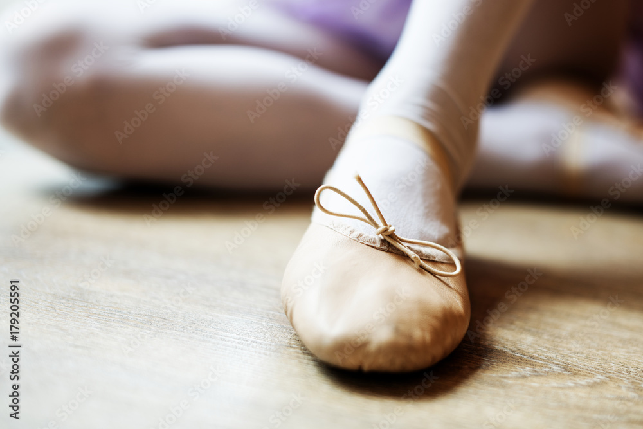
Does the ballet slipper at (376, 289) have a width larger than 10cm?
=> no
Say the depth of the ballet slipper at (376, 289).
=> 28.2cm
Distance of the drawstring bow on shoe at (388, 229) from the lens?
=> 30.0cm
Whats the length of the drawstring bow on shoe at (388, 229)
=> 6.3cm
What is the direct line distance between the drawstring bow on shoe at (388, 229) and the ballet slipper at (376, 289)?
=> 2.8cm
